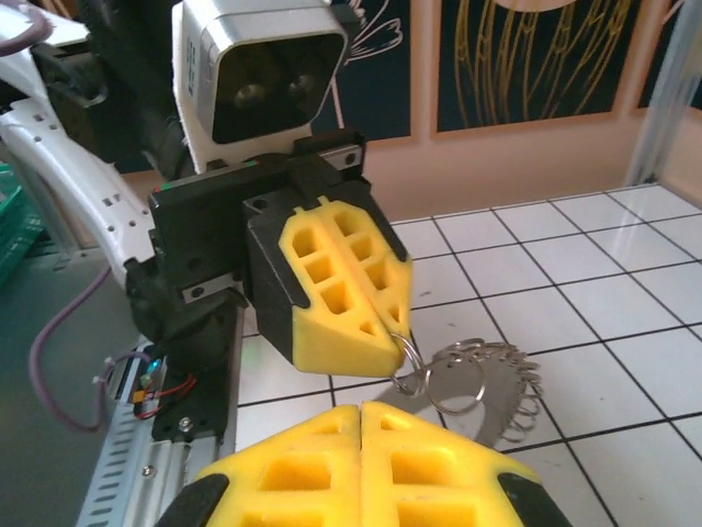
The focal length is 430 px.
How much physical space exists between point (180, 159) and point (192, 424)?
30.9cm

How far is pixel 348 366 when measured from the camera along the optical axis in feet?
0.496

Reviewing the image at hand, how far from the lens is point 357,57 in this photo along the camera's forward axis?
625mm

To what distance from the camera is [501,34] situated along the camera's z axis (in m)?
0.636

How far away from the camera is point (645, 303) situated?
0.513 metres

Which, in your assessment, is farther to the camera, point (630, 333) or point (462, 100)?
point (462, 100)

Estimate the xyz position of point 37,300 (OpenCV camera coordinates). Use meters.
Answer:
(-0.448, 0.046, 0.614)

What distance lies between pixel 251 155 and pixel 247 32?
6.8 cm

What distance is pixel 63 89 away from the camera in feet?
0.790

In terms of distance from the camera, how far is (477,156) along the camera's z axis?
74.0cm

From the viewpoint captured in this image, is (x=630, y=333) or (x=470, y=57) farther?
(x=470, y=57)

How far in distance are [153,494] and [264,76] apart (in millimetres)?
384

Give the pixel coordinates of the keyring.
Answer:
[408,362]

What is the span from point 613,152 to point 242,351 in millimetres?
726

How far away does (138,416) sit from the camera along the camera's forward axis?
16.98 inches

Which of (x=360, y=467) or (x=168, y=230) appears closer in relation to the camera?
(x=360, y=467)

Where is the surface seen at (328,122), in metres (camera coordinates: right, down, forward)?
(-0.034, -0.226, 0.671)

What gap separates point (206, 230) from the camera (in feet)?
0.539
